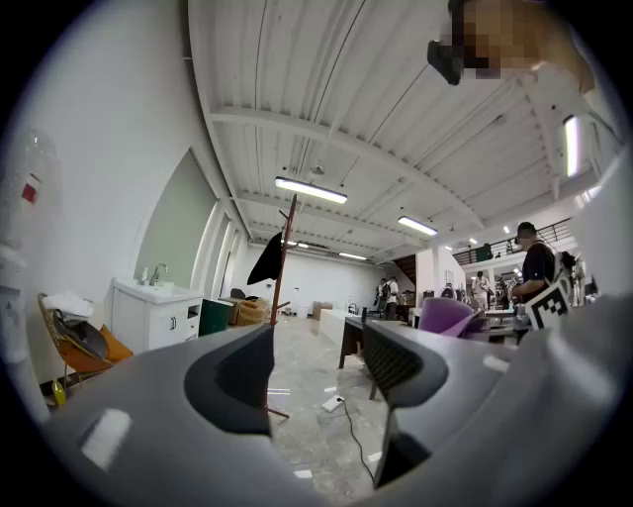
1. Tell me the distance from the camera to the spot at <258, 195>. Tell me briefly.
Looks like 9.8 feet.
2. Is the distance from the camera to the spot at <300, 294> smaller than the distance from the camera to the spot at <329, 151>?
no
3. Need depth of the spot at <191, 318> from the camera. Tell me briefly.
4.3 feet.
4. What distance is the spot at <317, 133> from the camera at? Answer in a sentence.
I'd estimate 4.5 feet.
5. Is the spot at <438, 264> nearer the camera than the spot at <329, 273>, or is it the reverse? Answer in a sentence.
The nearer one is the spot at <438, 264>.
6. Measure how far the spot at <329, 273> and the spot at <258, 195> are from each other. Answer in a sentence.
My estimate is 11.2 feet.
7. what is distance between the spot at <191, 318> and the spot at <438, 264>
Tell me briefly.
Close to 18.2 feet.
